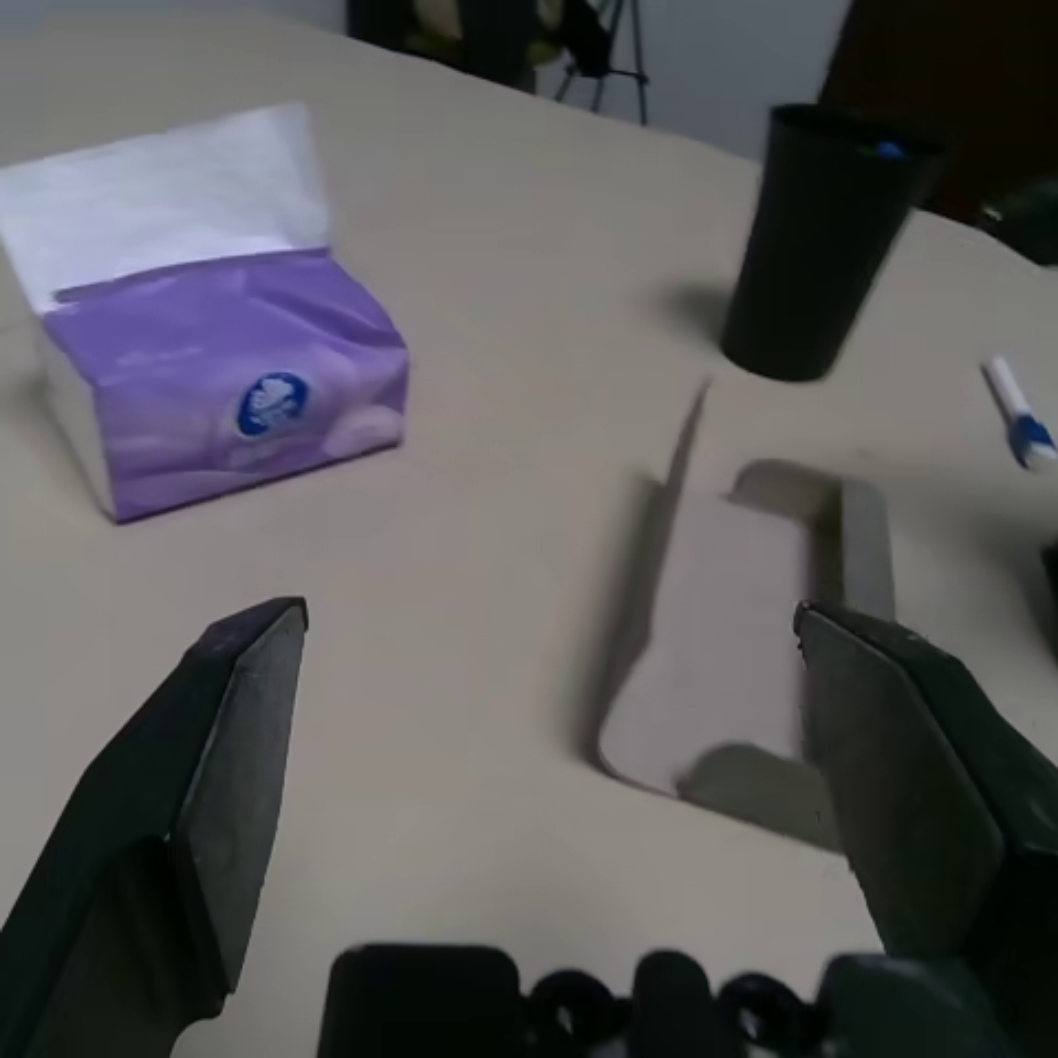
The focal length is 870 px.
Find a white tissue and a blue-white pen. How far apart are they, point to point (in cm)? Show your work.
White tissue: pixel (230, 186), depth ≈ 31.1 cm
Blue-white pen: pixel (1032, 446), depth ≈ 39.6 cm
Difference in the image plane ≈ 35.7 cm
Depth difference = 39.6 - 31.1 = 8.5 cm
Straight-line distance = √(difference in the image plane² + depth difference²) = √(35.7² + 8.5²) = 36.7 cm
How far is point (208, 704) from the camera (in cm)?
9.0
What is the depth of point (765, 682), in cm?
27.8
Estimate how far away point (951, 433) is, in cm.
41.9
